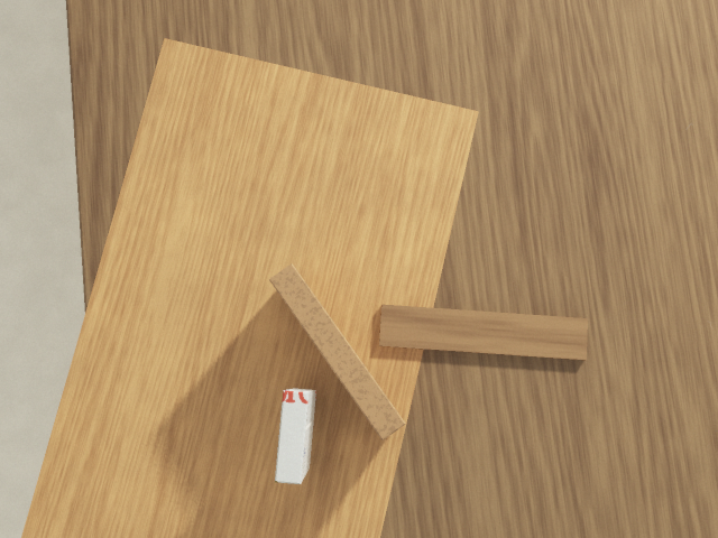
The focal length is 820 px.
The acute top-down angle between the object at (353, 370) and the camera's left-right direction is 55°.
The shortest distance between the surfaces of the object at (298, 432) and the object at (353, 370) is 1.6 cm.
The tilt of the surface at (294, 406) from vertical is 90°.
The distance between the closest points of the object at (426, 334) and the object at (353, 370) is 1.5 cm.
